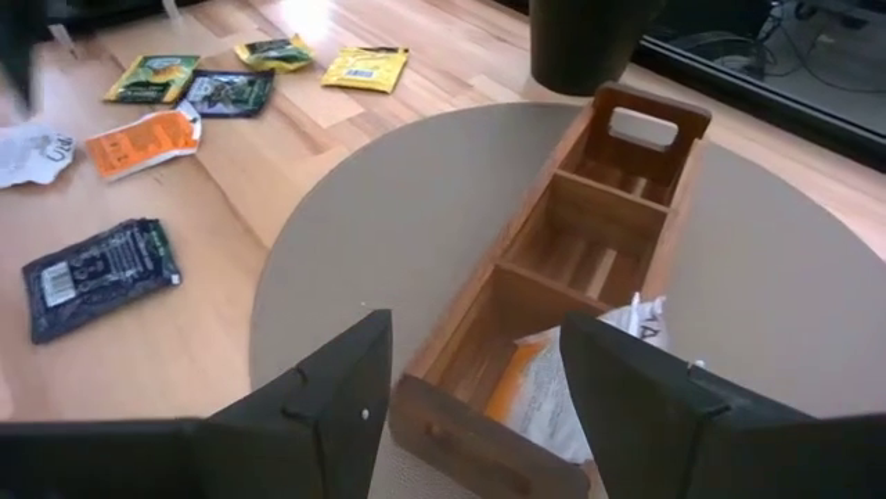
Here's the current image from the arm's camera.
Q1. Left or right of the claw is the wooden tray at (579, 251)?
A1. Right

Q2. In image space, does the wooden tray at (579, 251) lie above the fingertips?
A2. Yes

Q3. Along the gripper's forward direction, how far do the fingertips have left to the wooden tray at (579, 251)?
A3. 15.8 cm

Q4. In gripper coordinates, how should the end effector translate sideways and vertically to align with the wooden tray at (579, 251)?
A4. Right by 7.4 cm and down by 3.9 cm

